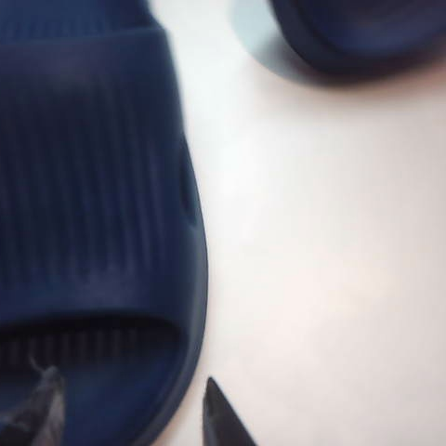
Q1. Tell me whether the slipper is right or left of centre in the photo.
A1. right

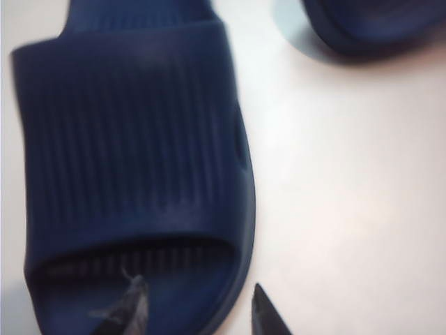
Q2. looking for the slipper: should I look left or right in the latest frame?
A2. right

